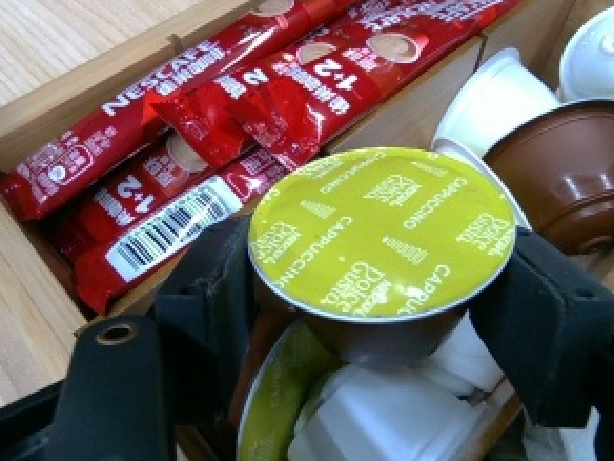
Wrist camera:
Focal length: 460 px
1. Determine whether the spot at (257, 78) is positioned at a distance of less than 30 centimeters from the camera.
Yes.
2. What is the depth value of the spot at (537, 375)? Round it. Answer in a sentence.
I'd estimate 7 centimeters.
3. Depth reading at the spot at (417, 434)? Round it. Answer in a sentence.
It's about 10 centimeters away.
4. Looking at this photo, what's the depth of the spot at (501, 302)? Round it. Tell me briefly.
Around 8 centimeters.
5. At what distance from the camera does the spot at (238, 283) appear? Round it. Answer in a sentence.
It's 8 centimeters away.
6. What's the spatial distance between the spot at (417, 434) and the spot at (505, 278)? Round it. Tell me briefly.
Best guess: 4 centimeters.
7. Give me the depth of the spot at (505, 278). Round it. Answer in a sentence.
That's 8 centimeters.
